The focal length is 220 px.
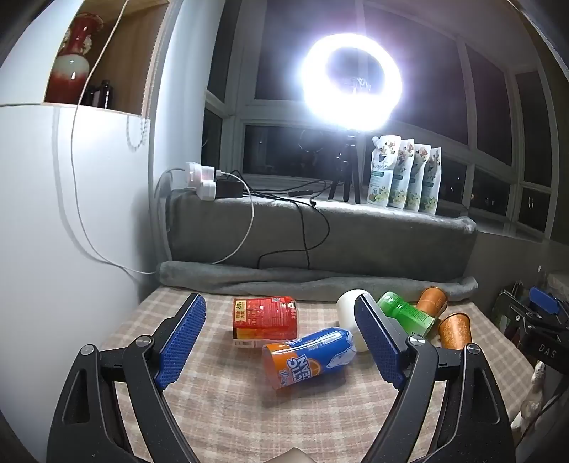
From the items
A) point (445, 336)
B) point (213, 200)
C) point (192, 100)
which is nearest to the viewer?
point (445, 336)

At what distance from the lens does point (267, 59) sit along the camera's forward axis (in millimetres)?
956

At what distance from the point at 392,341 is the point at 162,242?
0.530m

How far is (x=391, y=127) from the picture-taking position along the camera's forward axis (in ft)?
3.382

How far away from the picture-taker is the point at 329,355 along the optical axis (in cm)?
25.1

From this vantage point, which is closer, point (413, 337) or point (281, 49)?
point (413, 337)

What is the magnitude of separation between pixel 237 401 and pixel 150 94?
627 millimetres

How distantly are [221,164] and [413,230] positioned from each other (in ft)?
3.216

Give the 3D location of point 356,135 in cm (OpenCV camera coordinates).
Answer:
(19.8, -26.4, 50.4)

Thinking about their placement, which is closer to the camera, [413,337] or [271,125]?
[413,337]

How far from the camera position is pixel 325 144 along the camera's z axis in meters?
1.133

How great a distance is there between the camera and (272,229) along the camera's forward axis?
1.523 feet

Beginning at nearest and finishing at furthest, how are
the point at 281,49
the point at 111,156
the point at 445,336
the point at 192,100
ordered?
the point at 445,336, the point at 111,156, the point at 192,100, the point at 281,49

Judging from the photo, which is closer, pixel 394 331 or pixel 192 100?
pixel 394 331

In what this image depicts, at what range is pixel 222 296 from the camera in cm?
44.6

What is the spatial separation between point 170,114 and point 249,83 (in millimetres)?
752

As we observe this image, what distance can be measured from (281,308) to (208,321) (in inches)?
6.07

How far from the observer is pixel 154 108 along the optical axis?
394mm

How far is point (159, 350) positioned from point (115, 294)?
0.418 meters

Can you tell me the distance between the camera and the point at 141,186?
42.7cm

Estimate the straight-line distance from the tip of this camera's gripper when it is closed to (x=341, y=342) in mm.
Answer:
190

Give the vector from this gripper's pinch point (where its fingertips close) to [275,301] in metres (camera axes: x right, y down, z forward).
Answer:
(-0.008, 0.060, 0.186)

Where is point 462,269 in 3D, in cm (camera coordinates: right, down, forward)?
(52.6, 9.4, 46.7)

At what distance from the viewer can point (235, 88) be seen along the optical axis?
0.978 m

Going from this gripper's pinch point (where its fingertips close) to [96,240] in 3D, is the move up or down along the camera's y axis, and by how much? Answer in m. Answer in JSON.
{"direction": "up", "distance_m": 0.028}

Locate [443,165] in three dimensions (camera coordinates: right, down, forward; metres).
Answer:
(1.072, -0.473, 1.092)

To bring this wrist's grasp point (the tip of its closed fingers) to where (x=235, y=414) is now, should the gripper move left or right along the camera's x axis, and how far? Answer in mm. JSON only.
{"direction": "left", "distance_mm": 55}
